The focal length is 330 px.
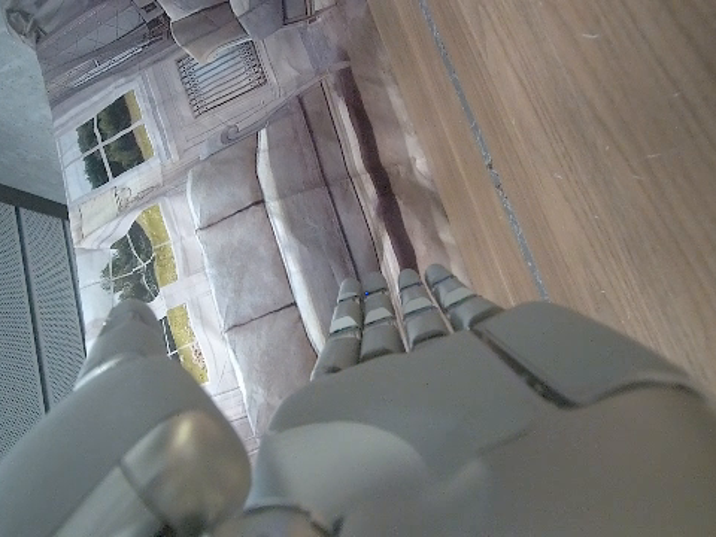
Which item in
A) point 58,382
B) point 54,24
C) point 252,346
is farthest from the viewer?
point 58,382

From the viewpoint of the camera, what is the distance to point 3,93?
0.972 meters

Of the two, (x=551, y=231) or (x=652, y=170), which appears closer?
(x=652, y=170)

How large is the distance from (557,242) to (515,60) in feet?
0.443

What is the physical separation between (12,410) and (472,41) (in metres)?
1.617

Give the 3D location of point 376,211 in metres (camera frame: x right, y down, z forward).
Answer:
(0.032, -0.098, 0.626)

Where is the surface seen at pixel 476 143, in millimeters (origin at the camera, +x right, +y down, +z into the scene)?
(133, -129, 388)

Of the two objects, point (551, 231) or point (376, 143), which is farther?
point (376, 143)

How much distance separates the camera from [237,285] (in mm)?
609

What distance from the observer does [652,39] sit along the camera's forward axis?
0.156 metres

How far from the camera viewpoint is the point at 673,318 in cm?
19.3

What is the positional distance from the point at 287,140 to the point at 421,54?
281mm

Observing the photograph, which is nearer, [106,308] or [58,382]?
[106,308]

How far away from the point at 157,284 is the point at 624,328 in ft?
2.387

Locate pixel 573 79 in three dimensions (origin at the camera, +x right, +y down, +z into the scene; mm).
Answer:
(128, -104, 209)

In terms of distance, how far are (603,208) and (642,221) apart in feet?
0.093

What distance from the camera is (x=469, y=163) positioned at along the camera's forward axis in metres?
0.429

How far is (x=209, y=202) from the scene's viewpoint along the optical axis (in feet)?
2.050

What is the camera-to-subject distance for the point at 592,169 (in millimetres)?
218

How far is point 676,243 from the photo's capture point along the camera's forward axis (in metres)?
0.177

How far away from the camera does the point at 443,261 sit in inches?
24.15

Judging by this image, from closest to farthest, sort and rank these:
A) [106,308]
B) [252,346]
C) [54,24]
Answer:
[252,346]
[106,308]
[54,24]

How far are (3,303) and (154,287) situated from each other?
978 millimetres
